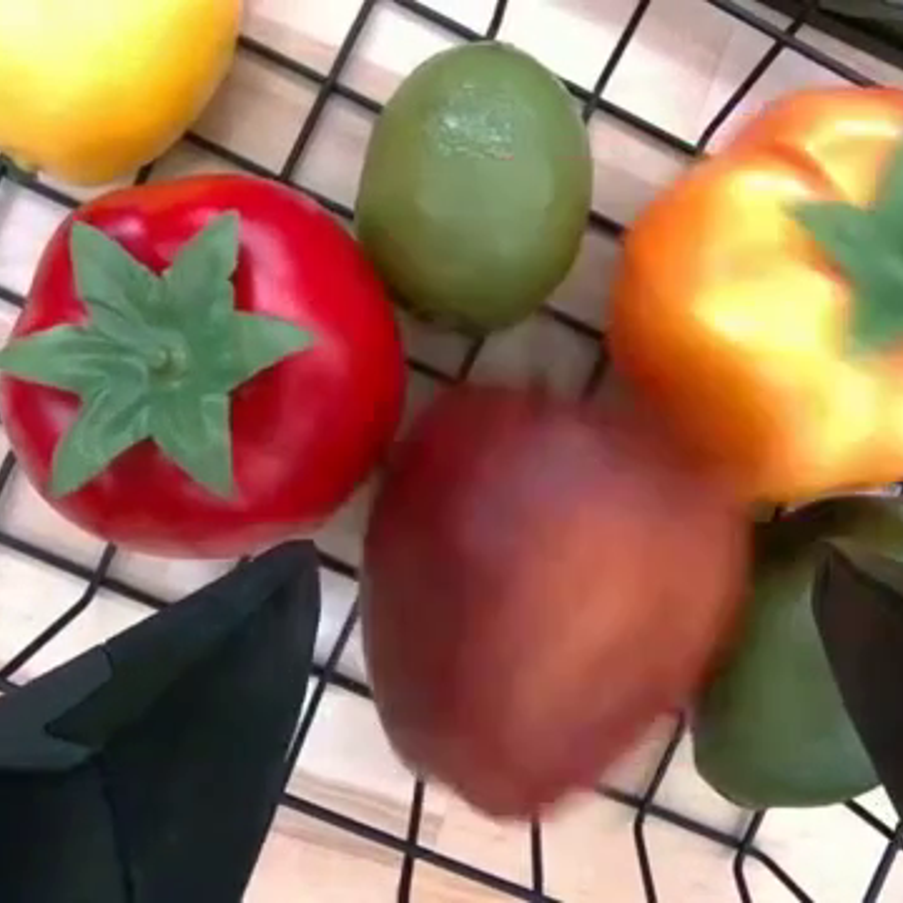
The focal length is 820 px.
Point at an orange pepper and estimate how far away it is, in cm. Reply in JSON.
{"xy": [831, 287], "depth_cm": 14.3}
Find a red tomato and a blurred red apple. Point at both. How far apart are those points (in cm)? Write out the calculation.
Red tomato: pixel (189, 352), depth ≈ 12.4 cm
Blurred red apple: pixel (553, 590), depth ≈ 13.0 cm
Offset across the image ≈ 6.7 cm
Depth offset = 13.0 - 12.4 = 0.6 cm
Distance = sqrt(offset across the image^2 + depth offset^2) = sqrt(6.7^2 + 0.6^2) = 6.7 cm
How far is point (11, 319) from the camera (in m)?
0.184
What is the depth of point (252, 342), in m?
0.123
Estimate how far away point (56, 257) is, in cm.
13.7
